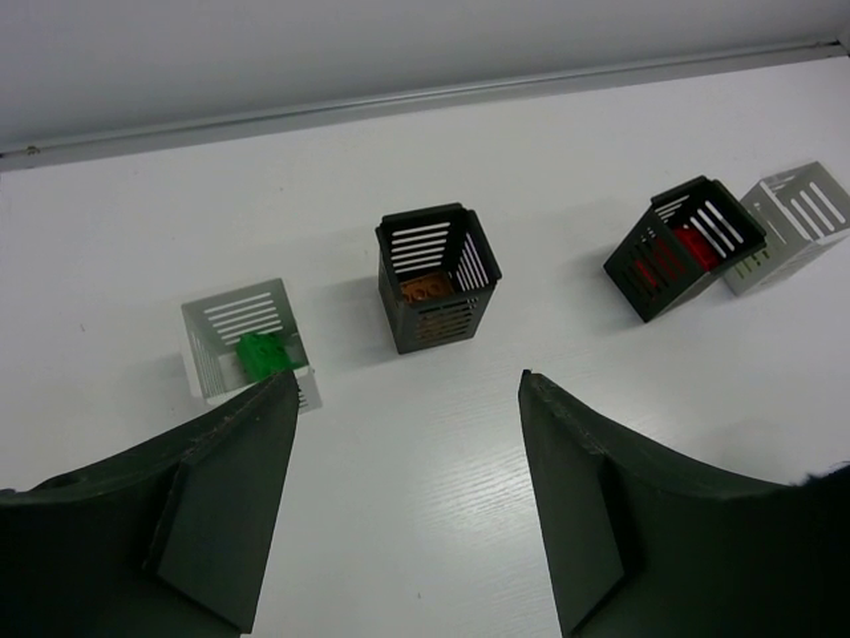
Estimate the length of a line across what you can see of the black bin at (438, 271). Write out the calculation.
Physical span ≈ 12.3 cm
Edges: (423, 208), (453, 341)
Span in pixels = √((453 − 423)² + (341 − 208)²) = 136 px
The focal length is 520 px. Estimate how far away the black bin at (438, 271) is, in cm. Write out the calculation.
Distance = focal length × physical span / span in pixels = 520 × 12.3 / 136 = 47.0 cm
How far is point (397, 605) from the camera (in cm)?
39.5
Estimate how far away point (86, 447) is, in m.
0.421
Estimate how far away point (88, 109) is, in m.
0.556
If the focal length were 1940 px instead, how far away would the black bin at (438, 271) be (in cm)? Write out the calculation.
Distance = focal length × physical span / span in pixels = 1940 × 12.3 / 136 = 175.5 cm
